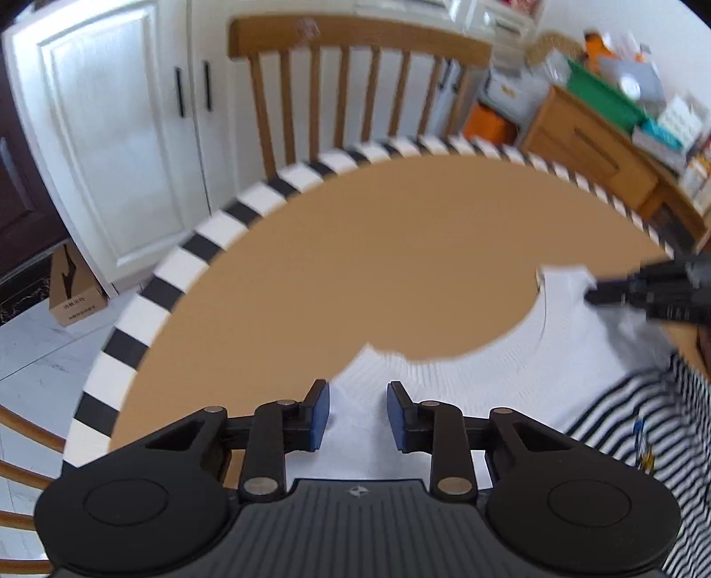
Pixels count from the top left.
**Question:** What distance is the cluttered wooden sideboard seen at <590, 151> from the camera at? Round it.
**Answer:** about 70 cm

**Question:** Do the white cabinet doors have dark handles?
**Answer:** Yes, the white cabinet doors have dark handles.

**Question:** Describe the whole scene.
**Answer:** A brown table with a black-and-white checked border fills much of the view, with white fabric and black-and-white striped fabric lying on it. Black gripper jaws are in the foreground, and another dark gripper is touching the fabric at the right. Wooden chairs, white cabinets and a cluttered wooden piece of furniture stand around the table.

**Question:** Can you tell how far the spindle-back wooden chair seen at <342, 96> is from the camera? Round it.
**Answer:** about 49 cm

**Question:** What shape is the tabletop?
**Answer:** Round

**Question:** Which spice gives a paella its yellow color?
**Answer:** Saffron

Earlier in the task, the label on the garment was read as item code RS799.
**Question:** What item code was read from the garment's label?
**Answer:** The item code on the label was RS799.

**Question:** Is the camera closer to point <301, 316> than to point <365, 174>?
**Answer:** yes

